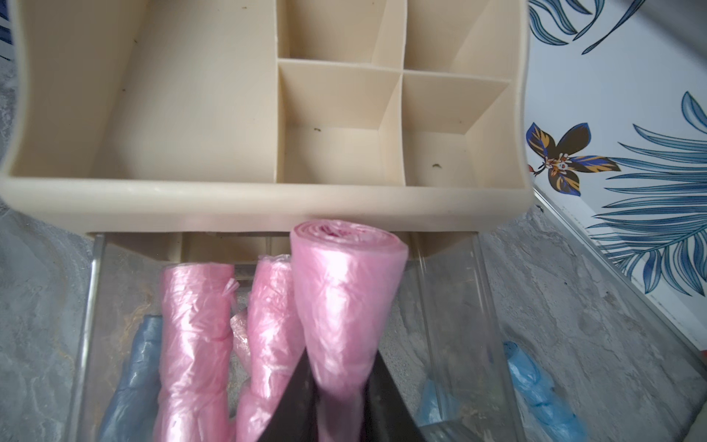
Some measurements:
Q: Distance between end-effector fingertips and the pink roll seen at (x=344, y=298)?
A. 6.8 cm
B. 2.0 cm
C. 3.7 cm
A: C
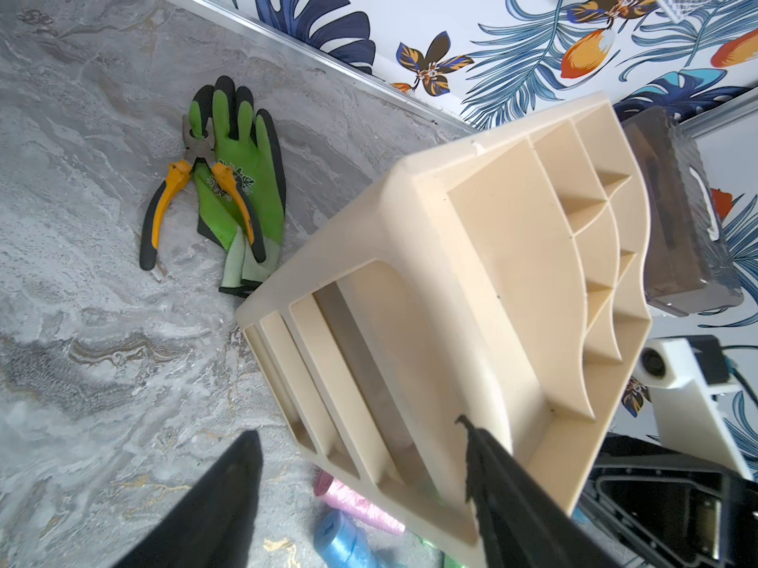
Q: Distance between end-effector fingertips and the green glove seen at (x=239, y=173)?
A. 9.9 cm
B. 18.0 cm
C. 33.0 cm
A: C
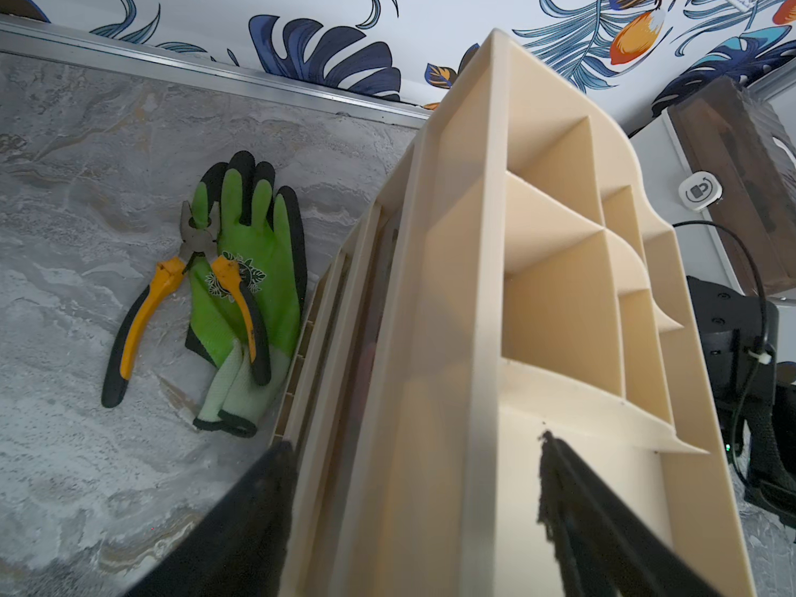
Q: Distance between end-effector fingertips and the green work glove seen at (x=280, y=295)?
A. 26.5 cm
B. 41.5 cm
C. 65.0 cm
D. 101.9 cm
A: A
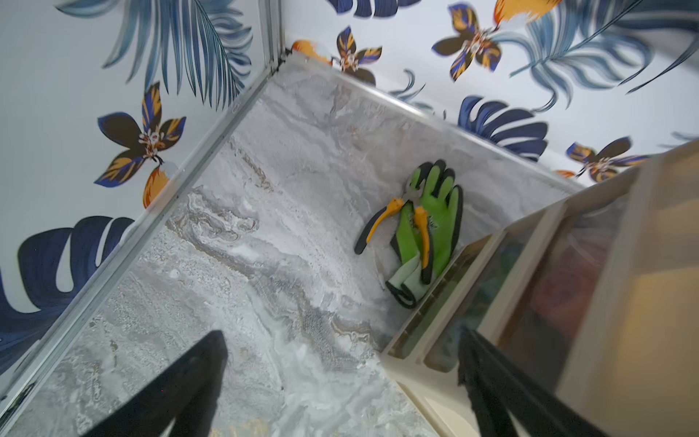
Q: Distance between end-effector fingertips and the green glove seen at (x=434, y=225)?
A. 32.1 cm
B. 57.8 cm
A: A
